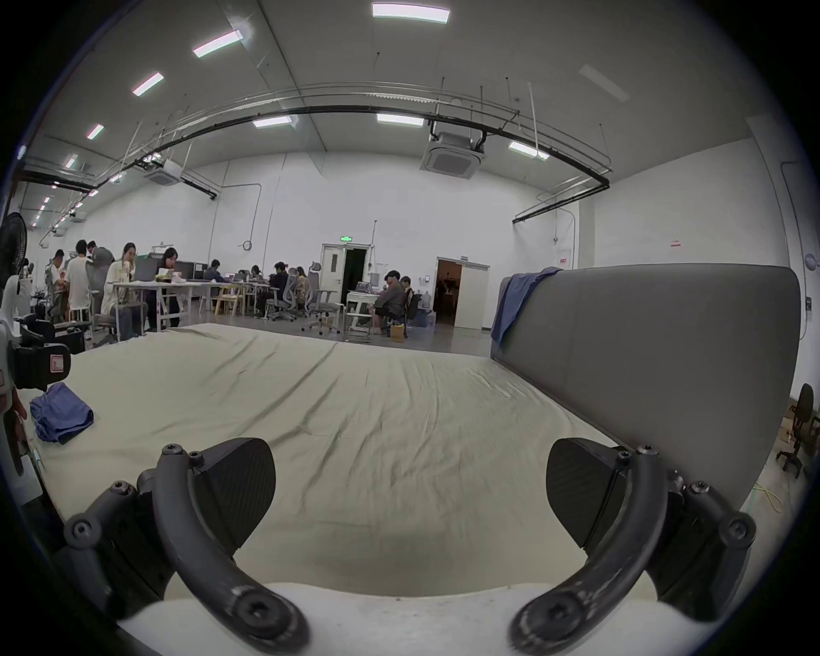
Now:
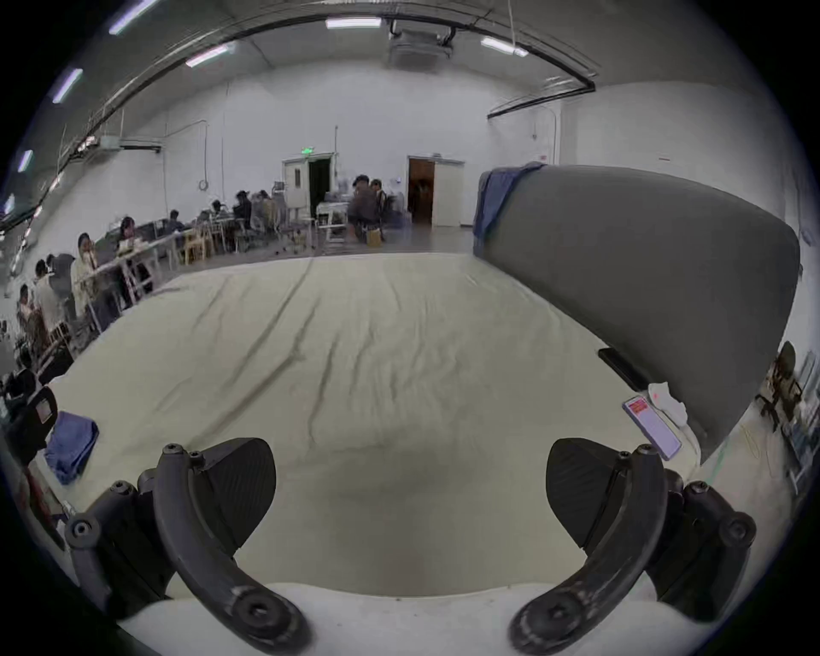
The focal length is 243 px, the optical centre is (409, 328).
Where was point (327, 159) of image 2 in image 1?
[363, 250]
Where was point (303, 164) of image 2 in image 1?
[341, 250]
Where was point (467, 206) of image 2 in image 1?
[489, 310]
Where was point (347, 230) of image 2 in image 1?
[372, 321]
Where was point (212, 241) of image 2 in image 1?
[244, 302]
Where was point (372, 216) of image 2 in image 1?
[398, 311]
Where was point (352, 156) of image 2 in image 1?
[386, 252]
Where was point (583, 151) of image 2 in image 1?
[600, 252]
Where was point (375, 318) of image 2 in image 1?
[386, 409]
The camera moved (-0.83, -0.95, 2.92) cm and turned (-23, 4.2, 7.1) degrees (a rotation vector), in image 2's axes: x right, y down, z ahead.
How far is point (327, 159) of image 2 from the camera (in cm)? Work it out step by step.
Match in image 1: (363, 250)
Lens distortion: too large to triangulate
Depth by eye ≈ 534.8 cm
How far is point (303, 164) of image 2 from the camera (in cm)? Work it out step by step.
Match in image 1: (341, 250)
Lens distortion: too large to triangulate
Depth by eye ≈ 527.5 cm
